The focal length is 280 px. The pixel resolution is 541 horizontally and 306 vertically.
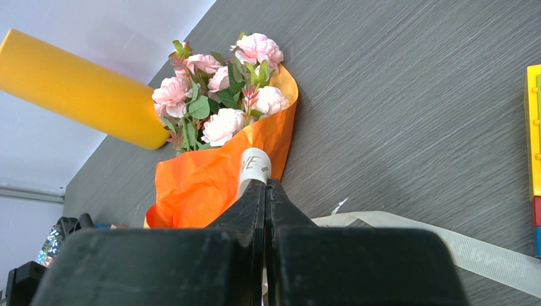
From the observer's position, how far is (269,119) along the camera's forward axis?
0.305 meters

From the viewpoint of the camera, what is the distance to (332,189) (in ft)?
1.009

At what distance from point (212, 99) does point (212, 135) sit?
0.081m

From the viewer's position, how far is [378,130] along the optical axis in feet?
0.963

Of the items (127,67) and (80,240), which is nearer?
(80,240)

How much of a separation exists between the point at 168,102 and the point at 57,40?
16.84 inches

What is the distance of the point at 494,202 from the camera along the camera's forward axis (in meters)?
0.217

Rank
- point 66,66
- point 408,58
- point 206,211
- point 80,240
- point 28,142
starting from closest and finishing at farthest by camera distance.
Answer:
point 80,240
point 408,58
point 206,211
point 66,66
point 28,142

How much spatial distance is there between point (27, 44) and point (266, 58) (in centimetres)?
34.2

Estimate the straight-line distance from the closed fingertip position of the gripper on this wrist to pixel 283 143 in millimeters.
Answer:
182

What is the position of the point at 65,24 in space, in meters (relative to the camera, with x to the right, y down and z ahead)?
(-0.441, -0.276, 0.582)

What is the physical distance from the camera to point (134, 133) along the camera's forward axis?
1.685ft

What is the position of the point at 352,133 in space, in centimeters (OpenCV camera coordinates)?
(9.0, -2.3, 31.1)

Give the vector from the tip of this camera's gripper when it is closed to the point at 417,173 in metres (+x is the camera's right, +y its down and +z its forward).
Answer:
(0.139, 0.002, 0.108)

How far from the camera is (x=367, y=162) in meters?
0.291

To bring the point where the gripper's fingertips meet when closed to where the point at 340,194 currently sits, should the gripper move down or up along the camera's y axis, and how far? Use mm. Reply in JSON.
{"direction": "down", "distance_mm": 27}

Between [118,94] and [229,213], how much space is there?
1.527 feet

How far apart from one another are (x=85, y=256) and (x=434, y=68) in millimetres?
320

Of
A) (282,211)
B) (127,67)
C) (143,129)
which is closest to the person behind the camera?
(282,211)

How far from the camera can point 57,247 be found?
62.1 centimetres

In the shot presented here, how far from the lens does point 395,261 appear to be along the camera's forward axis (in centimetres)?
3.3

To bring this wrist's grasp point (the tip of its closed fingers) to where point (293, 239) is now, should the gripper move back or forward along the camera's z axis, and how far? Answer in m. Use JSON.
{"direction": "back", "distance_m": 0.113}

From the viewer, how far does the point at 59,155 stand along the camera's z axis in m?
0.830

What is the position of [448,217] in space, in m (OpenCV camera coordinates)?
(0.150, 0.054, 0.233)

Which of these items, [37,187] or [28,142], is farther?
[37,187]

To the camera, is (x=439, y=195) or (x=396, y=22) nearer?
(x=439, y=195)
